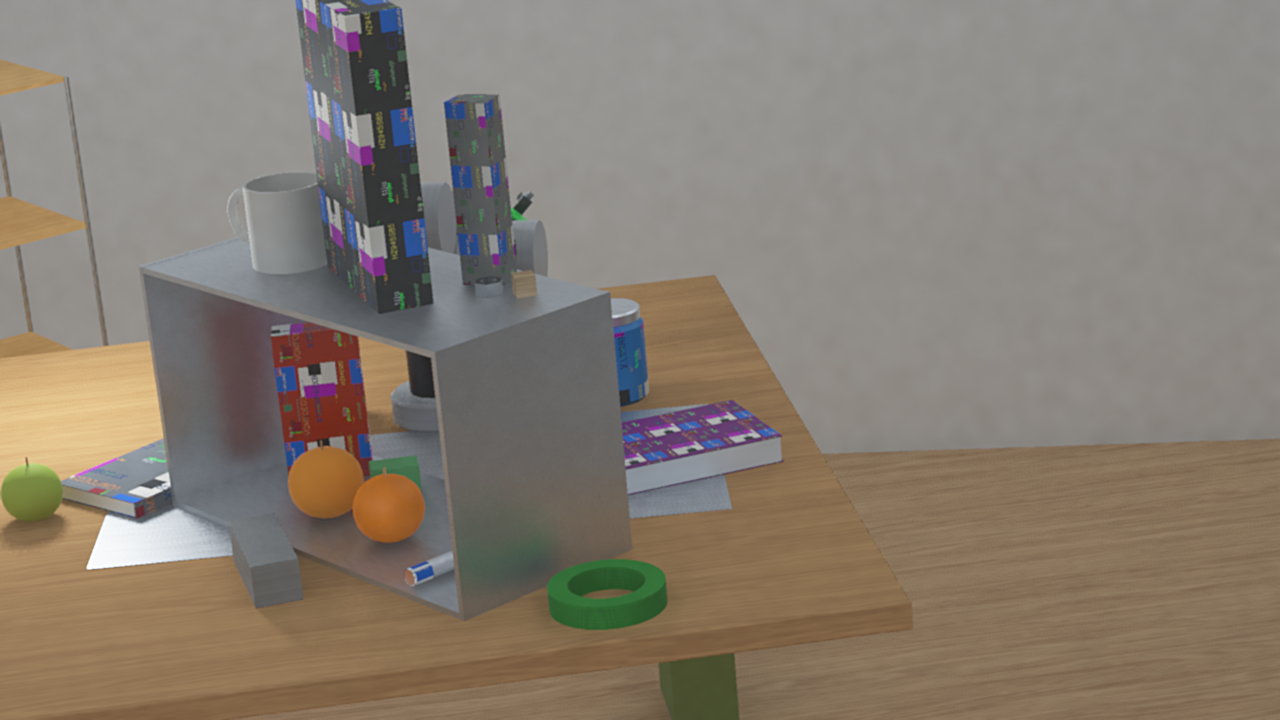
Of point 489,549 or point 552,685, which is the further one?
point 552,685

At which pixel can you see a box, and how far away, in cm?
(366, 150), 261.0 cm

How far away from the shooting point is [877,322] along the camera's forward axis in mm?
5538

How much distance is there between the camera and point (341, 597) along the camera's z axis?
8.857 feet

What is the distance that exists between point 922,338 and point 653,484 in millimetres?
2694

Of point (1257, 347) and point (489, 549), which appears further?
point (1257, 347)

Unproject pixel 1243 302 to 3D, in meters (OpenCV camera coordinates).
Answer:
(1.203, -0.115, 5.435)

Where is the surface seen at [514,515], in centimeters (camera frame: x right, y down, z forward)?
(-12.1, 15.0, 263.7)

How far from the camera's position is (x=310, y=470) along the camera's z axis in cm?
285.2

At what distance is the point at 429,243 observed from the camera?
3010mm

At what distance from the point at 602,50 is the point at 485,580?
2.915 meters

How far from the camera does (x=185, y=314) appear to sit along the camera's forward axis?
9.636ft

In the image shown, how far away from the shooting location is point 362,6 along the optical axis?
2606mm

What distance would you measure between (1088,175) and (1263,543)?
0.835m

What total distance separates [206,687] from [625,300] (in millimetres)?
853

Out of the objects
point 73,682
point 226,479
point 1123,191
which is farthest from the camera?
point 1123,191

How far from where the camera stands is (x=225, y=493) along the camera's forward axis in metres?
2.983

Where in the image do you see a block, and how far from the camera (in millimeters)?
[265,560], 2689 millimeters

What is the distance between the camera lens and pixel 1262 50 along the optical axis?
5269 millimetres
